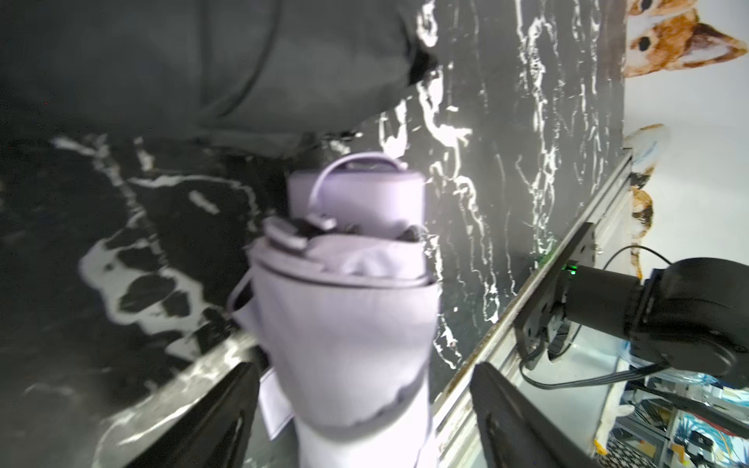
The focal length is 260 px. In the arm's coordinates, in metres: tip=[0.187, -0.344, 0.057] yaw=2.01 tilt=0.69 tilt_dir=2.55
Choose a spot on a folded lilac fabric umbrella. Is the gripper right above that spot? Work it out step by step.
Folded lilac fabric umbrella: pixel (344, 324)
Where the gripper would land: (366, 376)
Error right in the image ≈ -0.015 m
Error up in the image ≈ 0.028 m
Image right, in the arm's axes = (cos(yaw), sin(yaw)) = (cos(2.01), sin(2.01)) = (-0.425, 0.905)
Image up, in the arm's axes = (-sin(yaw), cos(yaw)) = (-0.905, -0.425)
Move = error right × image right + error up × image up = -0.015 × (-0.425, 0.905) + 0.028 × (-0.905, -0.425) = (-0.019, -0.025) m
Goal = tip + move = (0.187, -0.344) + (-0.019, -0.025) = (0.168, -0.369) m
Distance to move = √((-0.019)² + (-0.025)²) = 0.031 m
Lined up (within 0.02 m)? 0.031 ≥ 0.02, so no
